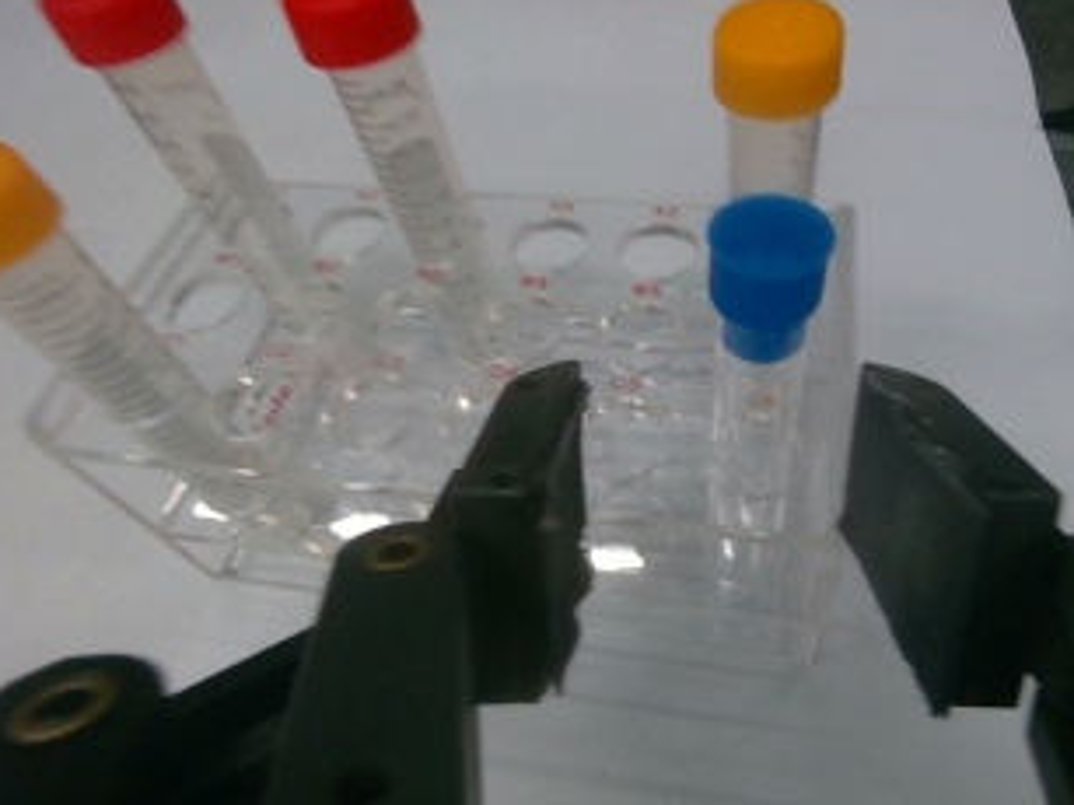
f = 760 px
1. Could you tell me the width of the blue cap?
14 mm
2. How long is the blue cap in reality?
23 mm
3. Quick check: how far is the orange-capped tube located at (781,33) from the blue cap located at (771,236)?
40 mm
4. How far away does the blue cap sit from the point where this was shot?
98 mm
